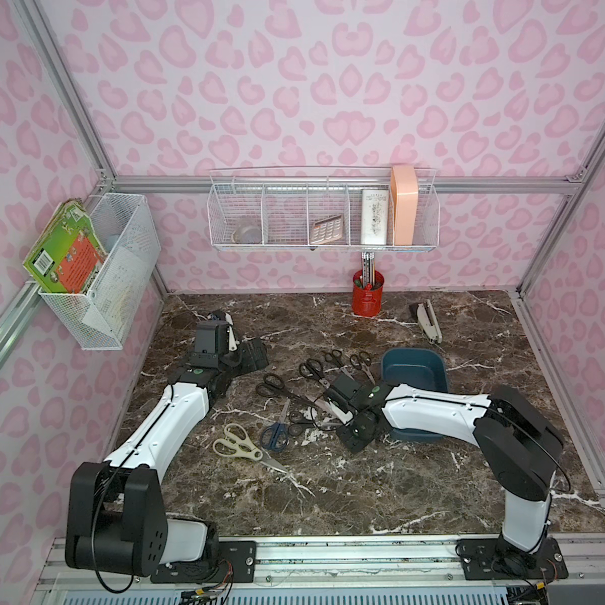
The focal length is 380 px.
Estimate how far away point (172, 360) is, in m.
1.07
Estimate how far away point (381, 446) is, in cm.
90.6
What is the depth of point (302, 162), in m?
0.95
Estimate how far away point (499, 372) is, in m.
1.03
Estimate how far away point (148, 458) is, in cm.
45.9
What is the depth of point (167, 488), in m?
0.85
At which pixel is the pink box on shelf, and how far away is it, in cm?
(404, 176), 84.3 cm
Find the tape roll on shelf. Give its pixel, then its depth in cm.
(247, 233), 94.4 cm
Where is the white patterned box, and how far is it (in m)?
(374, 203), 0.940 m
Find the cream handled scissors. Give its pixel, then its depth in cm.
(237, 444), 90.2 cm
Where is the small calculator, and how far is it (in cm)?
(330, 230), 95.2 cm
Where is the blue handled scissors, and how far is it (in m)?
(275, 437), 0.911 m
